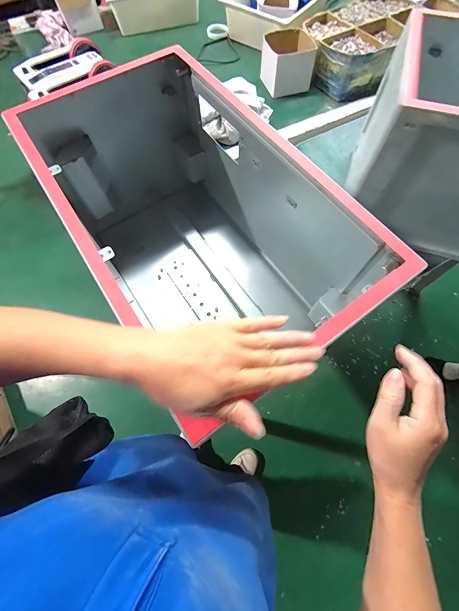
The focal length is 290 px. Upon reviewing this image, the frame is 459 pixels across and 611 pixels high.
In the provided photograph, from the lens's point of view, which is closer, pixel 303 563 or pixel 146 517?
pixel 146 517

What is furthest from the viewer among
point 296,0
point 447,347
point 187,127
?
point 447,347

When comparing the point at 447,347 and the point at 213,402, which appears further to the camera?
the point at 447,347

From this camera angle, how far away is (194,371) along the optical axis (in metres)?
0.22

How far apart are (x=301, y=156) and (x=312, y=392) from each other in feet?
3.53

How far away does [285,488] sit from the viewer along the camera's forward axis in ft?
3.97

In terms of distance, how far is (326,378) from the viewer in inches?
49.31

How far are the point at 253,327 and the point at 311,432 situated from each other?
43.25 inches

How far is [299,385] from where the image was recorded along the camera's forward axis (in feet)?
4.13

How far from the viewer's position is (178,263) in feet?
2.20

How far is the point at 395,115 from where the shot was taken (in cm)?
41.8

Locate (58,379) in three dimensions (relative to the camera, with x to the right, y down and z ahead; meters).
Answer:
(-0.762, 0.324, 1.324)

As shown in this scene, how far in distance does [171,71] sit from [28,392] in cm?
134.8

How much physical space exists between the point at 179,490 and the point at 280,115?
3.201ft

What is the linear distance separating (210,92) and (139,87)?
13.2 cm

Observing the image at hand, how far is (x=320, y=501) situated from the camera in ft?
3.78

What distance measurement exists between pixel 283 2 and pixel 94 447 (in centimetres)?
143.2

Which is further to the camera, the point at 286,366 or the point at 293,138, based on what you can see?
the point at 293,138

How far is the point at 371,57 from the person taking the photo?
0.79 m

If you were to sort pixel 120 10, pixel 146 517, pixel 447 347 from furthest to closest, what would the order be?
pixel 447 347, pixel 120 10, pixel 146 517

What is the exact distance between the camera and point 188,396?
21.7 cm

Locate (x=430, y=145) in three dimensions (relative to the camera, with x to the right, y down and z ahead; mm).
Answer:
(324, -259, 440)

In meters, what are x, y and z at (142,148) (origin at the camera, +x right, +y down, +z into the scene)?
(-0.194, -0.352, 0.621)
